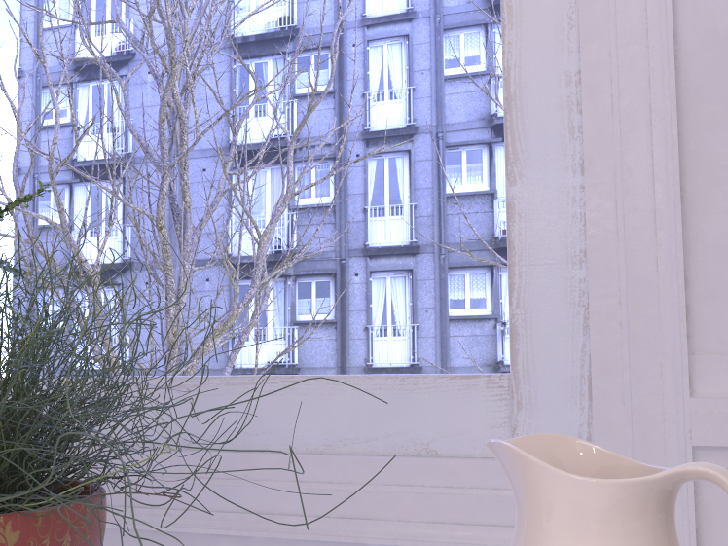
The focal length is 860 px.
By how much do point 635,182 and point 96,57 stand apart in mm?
2830

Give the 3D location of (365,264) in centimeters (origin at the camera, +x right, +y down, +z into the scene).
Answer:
(1, -5, 471)

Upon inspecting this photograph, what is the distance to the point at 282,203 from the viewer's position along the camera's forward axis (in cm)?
311

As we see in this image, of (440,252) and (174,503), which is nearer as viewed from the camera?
(174,503)

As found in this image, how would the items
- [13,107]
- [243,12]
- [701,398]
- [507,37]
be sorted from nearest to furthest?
[701,398], [507,37], [13,107], [243,12]

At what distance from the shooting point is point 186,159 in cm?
314

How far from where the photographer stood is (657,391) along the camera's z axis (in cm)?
103

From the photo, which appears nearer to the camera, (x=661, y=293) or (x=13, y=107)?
(x=661, y=293)

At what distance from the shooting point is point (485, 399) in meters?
1.14

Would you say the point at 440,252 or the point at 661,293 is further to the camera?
the point at 440,252

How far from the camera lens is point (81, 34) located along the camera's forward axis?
3.59 metres

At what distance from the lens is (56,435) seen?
1.96 ft

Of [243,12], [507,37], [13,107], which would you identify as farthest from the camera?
[243,12]

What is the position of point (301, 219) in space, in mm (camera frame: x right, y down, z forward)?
(-354, -301, 4857)

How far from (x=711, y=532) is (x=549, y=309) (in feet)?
1.06

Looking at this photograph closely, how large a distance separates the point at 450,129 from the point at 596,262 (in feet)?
12.0

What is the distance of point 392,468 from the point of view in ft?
3.71

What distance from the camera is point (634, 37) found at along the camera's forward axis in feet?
3.56

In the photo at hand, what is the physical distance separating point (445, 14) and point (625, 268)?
391cm

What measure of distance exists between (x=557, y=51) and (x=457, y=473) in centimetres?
57

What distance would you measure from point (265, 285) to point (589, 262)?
2443 mm

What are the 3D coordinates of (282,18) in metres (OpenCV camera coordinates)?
(-0.47, -1.48, 5.03)

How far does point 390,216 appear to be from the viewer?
469 cm
